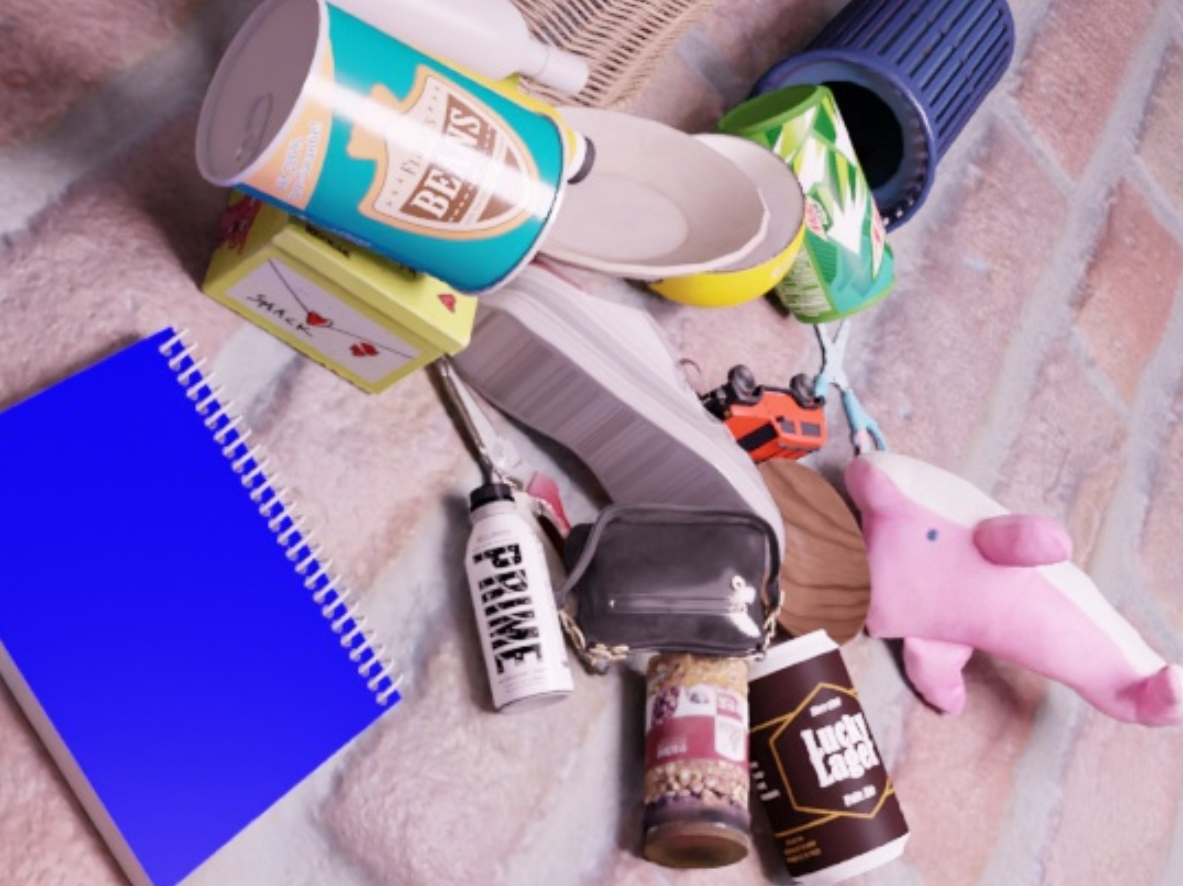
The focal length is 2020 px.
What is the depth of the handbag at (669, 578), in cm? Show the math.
Edge pixels: (560, 591), (778, 591)
True size ~ 11.6 cm
Size in pixels = 778 - 560 = 218 px
Depth = focal length * true size / size in pixels = 2020 * 11.6 / 218 = 107.5 cm
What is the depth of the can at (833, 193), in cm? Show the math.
Edge pixels: (770, 91), (849, 318)
True size ~ 15.9 cm
Size in pixels = sqrt((849 - 770)**2 + (318 - 91)**2) = 240 px
Depth = focal length * true size / size in pixels = 2020 * 15.9 / 240 = 133.8 cm
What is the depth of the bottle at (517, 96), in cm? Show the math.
Edge pixels: (449, 63), (580, 182)
True size ~ 9.3 cm
Size in pixels = sqrt((580 - 449)**2 + (182 - 63)**2) = 177 px
Depth = focal length * true size / size in pixels = 2020 * 9.3 / 177 = 106.1 cm
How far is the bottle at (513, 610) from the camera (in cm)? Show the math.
Edge pixels: (490, 482), (535, 701)
True size ~ 11.6 cm
Size in pixels = sqrt((535 - 490)**2 + (701 - 482)**2) = 224 px
Depth = focal length * true size / size in pixels = 2020 * 11.6 / 224 = 104.6 cm
